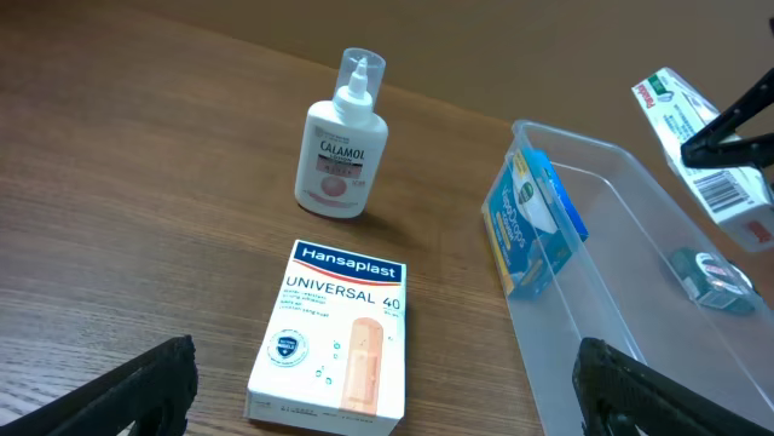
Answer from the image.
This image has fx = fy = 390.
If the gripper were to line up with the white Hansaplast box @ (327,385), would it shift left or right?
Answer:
left
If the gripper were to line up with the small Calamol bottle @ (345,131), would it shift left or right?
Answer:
left
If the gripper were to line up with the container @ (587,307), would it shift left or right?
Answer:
right
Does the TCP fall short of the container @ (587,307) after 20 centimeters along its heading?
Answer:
nope
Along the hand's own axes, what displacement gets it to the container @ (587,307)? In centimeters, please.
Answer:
right 12.3 centimeters, down 8.1 centimeters, forward 12.1 centimeters
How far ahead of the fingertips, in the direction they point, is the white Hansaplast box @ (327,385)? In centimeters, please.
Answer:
7.4 centimeters
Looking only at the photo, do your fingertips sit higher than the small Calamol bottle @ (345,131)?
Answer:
nope
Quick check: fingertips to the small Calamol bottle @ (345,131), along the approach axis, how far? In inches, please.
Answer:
8.5 inches
